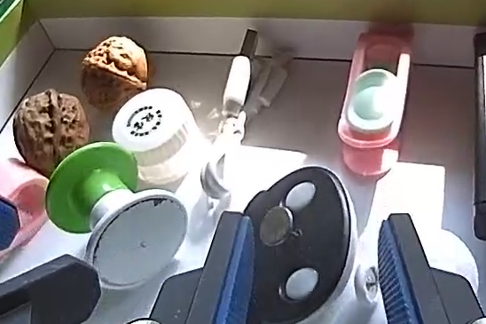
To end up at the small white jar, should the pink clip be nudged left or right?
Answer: left
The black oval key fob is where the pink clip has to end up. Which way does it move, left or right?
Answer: left
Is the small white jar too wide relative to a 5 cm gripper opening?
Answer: no
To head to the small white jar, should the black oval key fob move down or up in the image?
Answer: up
